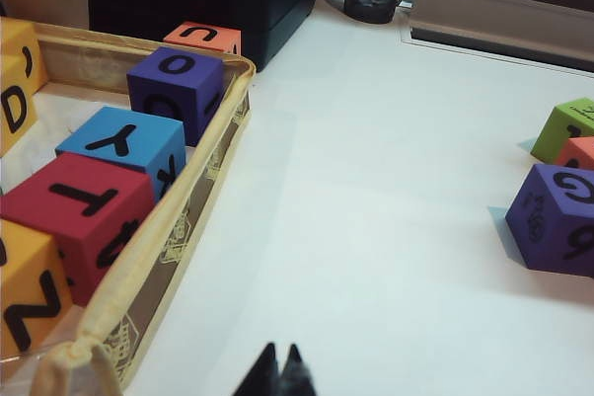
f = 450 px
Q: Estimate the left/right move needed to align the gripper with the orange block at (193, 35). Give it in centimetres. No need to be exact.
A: About 10 centimetres left, I think.
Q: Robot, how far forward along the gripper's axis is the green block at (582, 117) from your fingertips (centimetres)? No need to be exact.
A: It's 29 centimetres.
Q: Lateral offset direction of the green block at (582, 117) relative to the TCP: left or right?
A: Pretty sure it's right.
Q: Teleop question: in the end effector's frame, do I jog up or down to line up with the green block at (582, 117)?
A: Move down.
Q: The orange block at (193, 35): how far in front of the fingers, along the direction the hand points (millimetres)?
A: 327 millimetres more.
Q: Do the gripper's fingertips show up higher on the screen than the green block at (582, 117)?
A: No.
